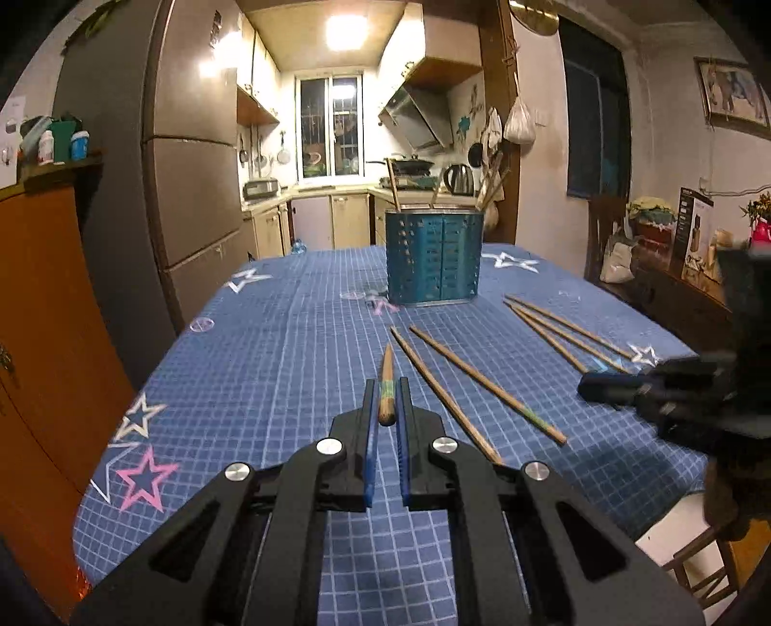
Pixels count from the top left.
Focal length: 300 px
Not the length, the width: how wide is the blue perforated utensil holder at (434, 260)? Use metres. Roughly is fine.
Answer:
0.14 metres.
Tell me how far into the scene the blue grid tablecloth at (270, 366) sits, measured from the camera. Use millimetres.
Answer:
312 millimetres.
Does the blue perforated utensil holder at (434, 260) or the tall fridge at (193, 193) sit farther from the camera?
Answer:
The tall fridge.
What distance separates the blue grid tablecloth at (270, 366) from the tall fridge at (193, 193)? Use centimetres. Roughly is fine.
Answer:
71 centimetres.
